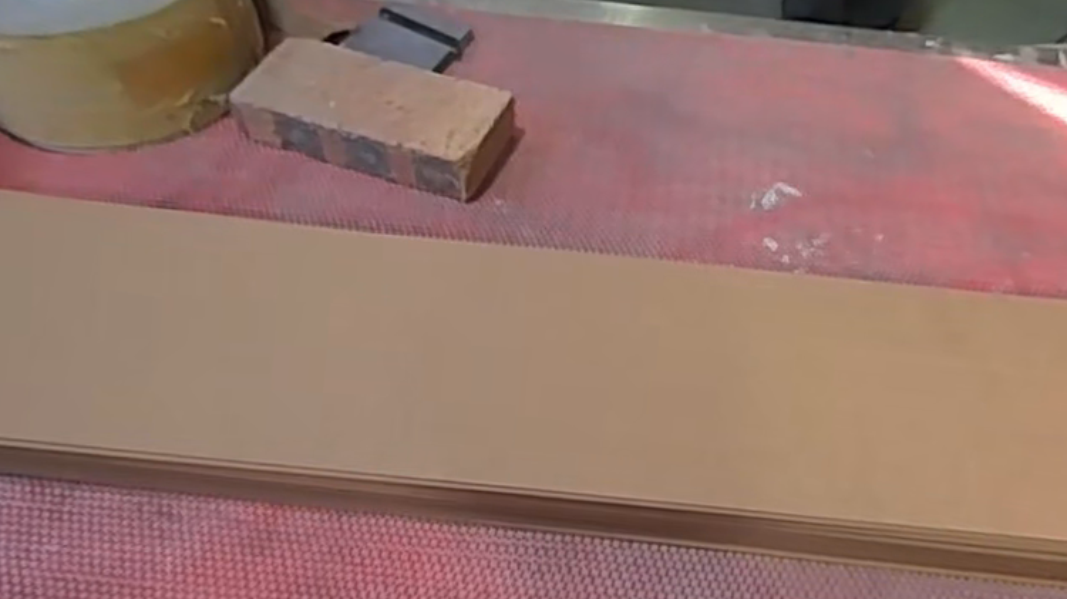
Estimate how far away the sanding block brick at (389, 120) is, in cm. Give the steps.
Edges: (242, 81), (508, 153)
Physical size ≈ 24.6 cm
Apparent size = √((508 - 242)² + (153 - 81)²) = 276 px
Focal length ≈ 860 px
Distance = focal length × physical size / apparent size = 860 × 24.6 / 276 = 76.7 cm
